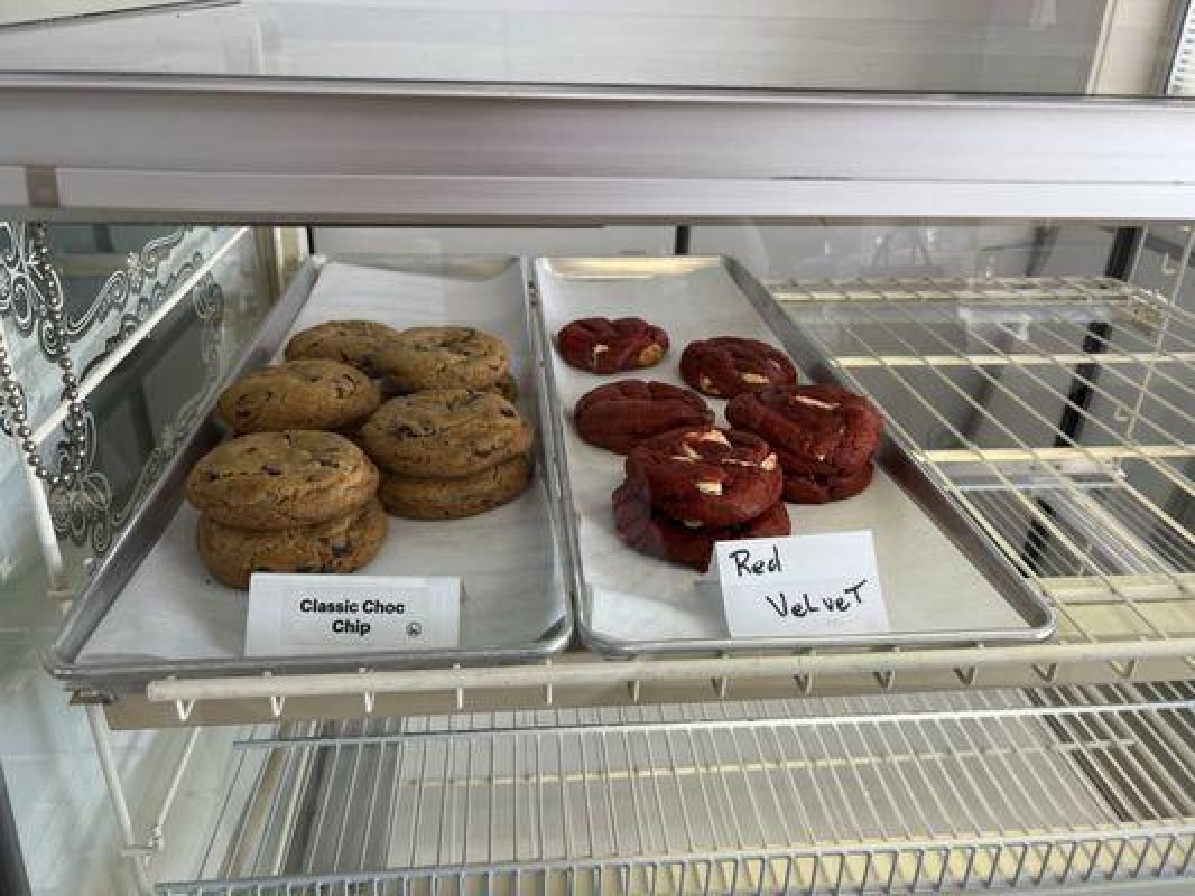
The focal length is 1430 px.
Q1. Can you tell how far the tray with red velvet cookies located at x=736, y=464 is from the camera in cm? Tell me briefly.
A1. It's roughly 75.7 centimetres from the lens.

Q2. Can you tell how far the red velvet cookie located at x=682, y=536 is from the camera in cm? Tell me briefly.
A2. It's roughly 75.2 centimetres from the lens.

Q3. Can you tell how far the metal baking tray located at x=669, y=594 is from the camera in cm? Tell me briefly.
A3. It's roughly 73.1 centimetres from the lens.

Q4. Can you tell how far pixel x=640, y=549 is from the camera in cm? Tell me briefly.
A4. It's roughly 76.5 centimetres from the lens.

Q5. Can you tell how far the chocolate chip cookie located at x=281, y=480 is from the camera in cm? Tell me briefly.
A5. It's roughly 71.5 centimetres from the lens.

